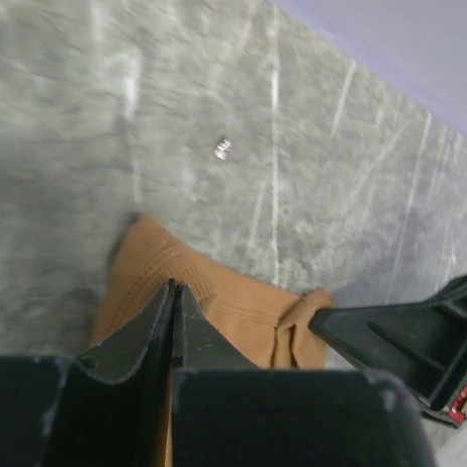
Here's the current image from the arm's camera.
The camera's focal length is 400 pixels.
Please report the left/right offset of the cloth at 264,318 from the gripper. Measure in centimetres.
5.1 cm to the right.
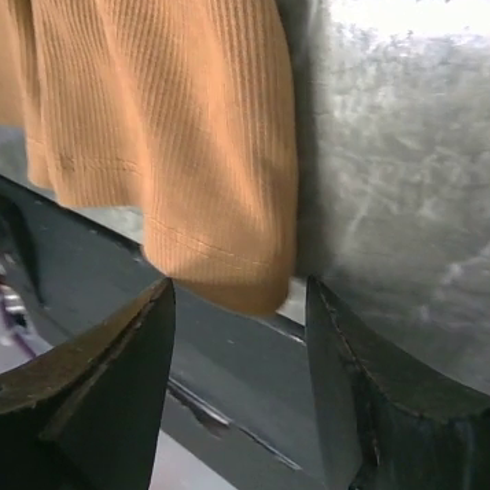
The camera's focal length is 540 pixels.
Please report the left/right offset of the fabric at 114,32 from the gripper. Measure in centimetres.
3.1 cm to the left.
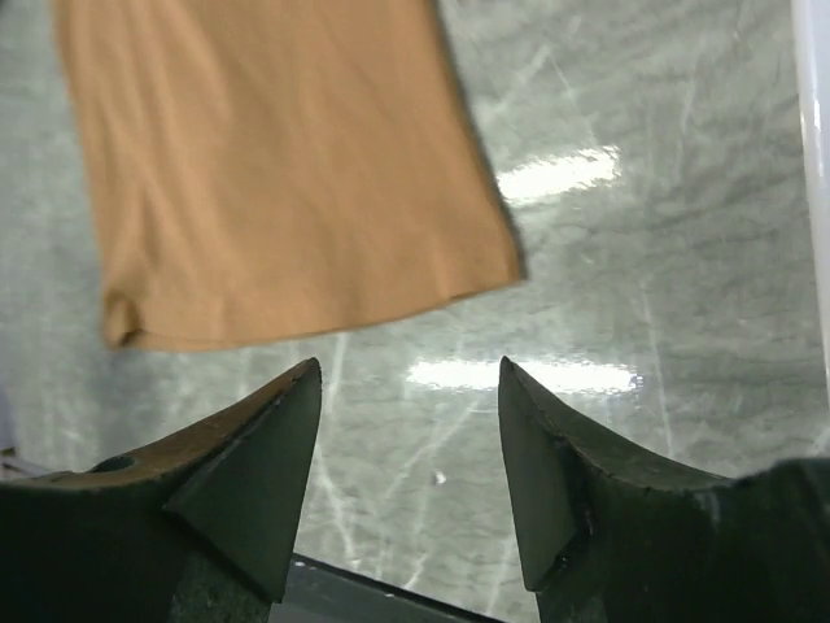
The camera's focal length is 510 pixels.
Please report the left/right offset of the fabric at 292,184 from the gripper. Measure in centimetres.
7.3 cm to the left.
